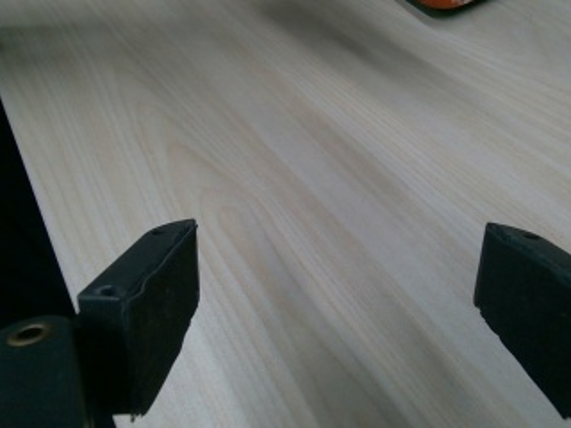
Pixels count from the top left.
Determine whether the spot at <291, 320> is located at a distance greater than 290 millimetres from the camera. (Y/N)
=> N.
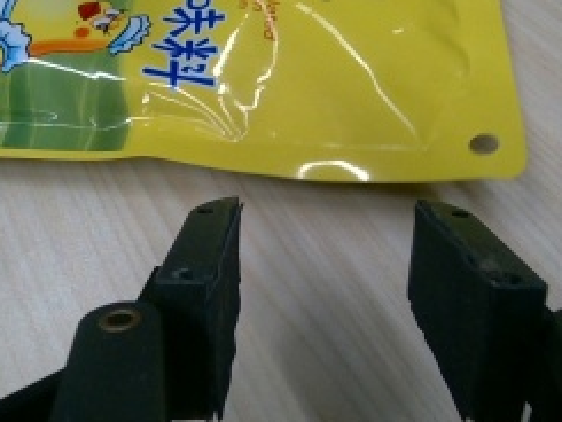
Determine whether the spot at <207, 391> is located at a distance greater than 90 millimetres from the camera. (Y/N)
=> N.
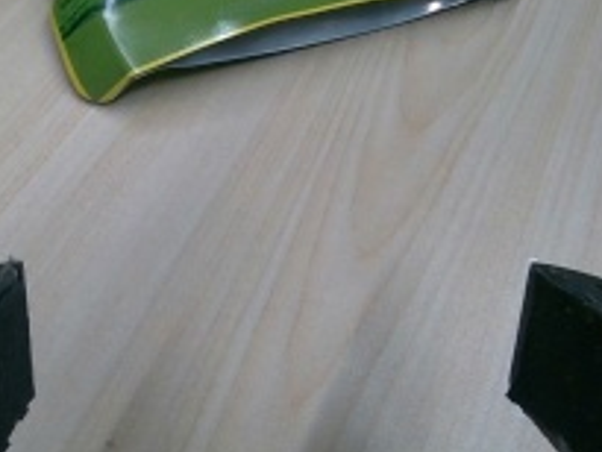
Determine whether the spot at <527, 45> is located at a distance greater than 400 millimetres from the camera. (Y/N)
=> N.
